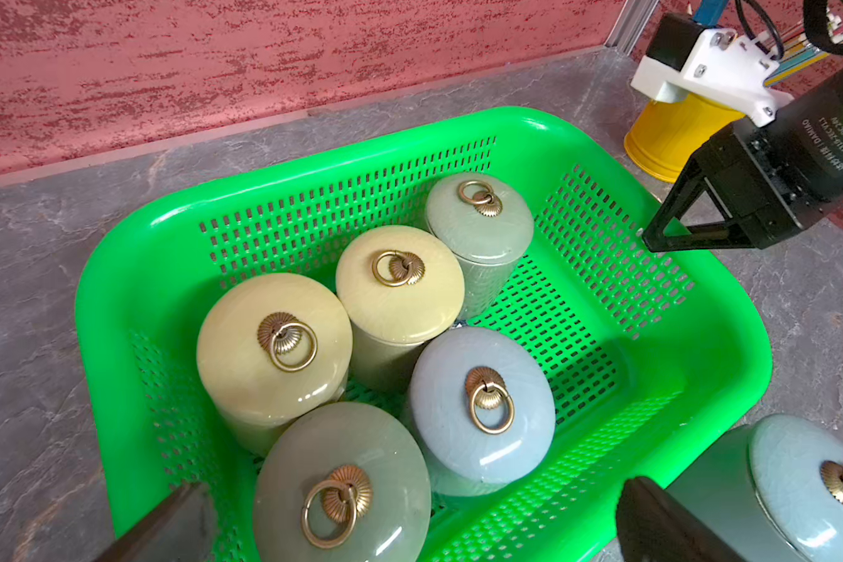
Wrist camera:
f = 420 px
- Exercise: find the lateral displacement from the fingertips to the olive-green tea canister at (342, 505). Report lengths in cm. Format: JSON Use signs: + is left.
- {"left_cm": 3.1}
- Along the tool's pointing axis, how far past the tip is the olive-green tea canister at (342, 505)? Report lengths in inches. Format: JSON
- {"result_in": 2.2}
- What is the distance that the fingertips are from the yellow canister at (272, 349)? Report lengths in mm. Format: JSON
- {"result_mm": 142}
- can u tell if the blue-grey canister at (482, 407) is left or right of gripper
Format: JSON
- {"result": "right"}
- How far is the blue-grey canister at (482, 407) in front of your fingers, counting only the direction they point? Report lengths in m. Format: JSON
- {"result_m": 0.102}
